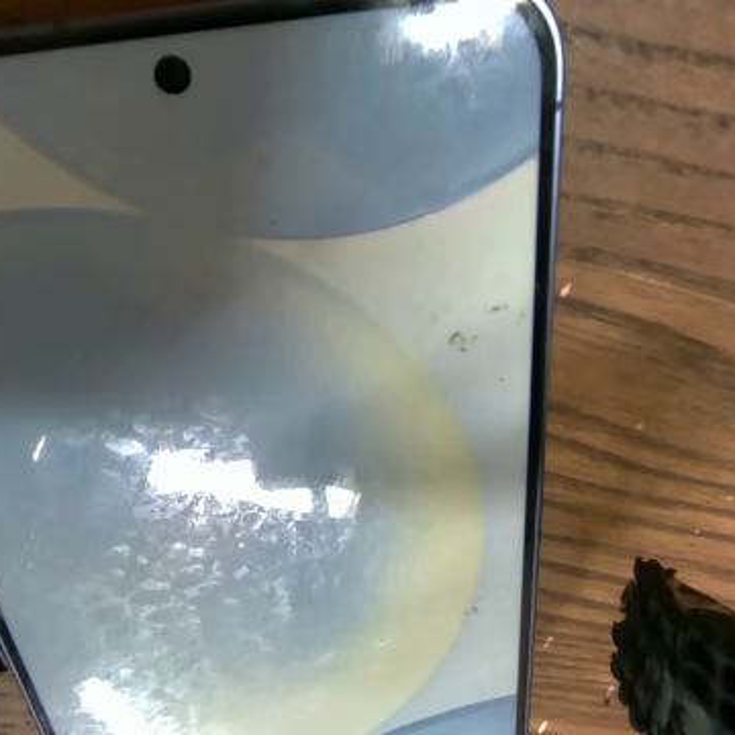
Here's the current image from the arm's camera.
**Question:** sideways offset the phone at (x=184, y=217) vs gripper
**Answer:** Left: 0.5 inches

